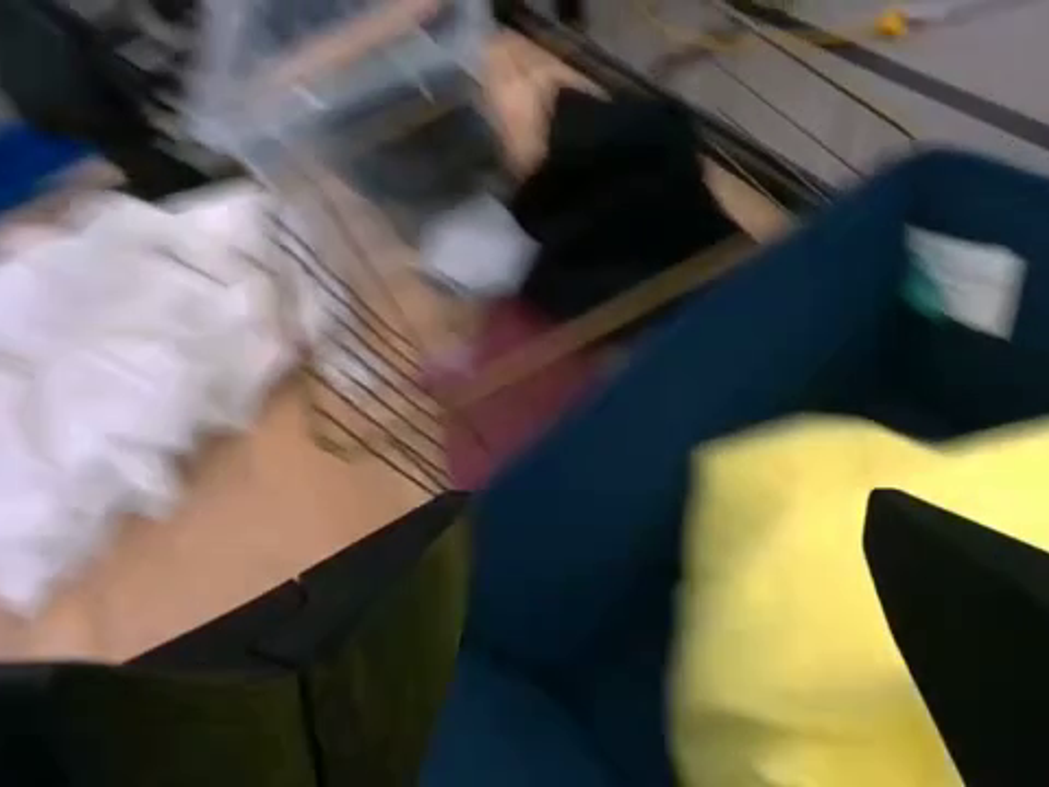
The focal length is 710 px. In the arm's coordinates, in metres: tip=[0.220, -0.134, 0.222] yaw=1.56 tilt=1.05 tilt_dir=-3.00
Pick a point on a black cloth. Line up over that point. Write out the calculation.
Black cloth: pixel (617, 206)
Spot straight below the gripper: (745, 743)
Error right in the picture ≈ -0.027 m
Error up in the picture ≈ 0.218 m
Picture right, in the arm's axes = (cos(yaw), sin(yaw)) = (cos(1.56), sin(1.56)) = (0.011, 1.000)
Picture up, in the arm's axes = (-sin(yaw), cos(yaw)) = (-1.000, 0.011)
Move = error right × picture right + error up × picture up = -0.027 × (0.011, 1.000) + 0.218 × (-1.000, 0.011) = (-0.218, -0.025) m
Goal = tip + move = (0.220, -0.134) + (-0.218, -0.025) = (0.002, -0.159) m
Length of the move = √((-0.218)² + (-0.025)²) = 0.219 m
Lined up already (within 0.02 m)? 0.219 ≥ 0.02, so no
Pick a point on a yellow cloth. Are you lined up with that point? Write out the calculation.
Yellow cloth: pixel (776, 689)
Spot straight below the gripper: (745, 743)
Error right in the picture ≈ 0.012 m
Error up in the picture ≈ 0.011 m
Picture right, in the arm's axes = (cos(yaw), sin(yaw)) = (cos(1.56), sin(1.56)) = (0.011, 1.000)
Picture up, in the arm's axes = (-sin(yaw), cos(yaw)) = (-1.000, 0.011)
Move = error right × picture right + error up × picture up = 0.012 × (0.011, 1.000) + 0.011 × (-1.000, 0.011) = (-0.011, 0.012) m
Goal = tip + move = (0.220, -0.134) + (-0.011, 0.012) = (0.209, -0.122) m
Length of the move = √((-0.011)² + 0.012²) = 0.016 m
Lined up (within 0.02 m)? 0.016 < 0.02, so yes
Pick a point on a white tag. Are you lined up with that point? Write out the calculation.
White tag: pixel (975, 272)
Spot straight below the gripper: (745, 743)
Error right in the picture ≈ 0.116 m
Error up in the picture ≈ 0.166 m
Picture right, in the arm's axes = (cos(yaw), sin(yaw)) = (cos(1.56), sin(1.56)) = (0.011, 1.000)
Picture up, in the arm's axes = (-sin(yaw), cos(yaw)) = (-1.000, 0.011)
Move = error right × picture right + error up × picture up = 0.116 × (0.011, 1.000) + 0.166 × (-1.000, 0.011) = (-0.165, 0.118) m
Goal = tip + move = (0.220, -0.134) + (-0.165, 0.118) = (0.055, -0.016) m
Length of the move = √((-0.165)² + 0.118²) = 0.203 m
Lined up (within 0.02 m)? 0.203 ≥ 0.02, so no
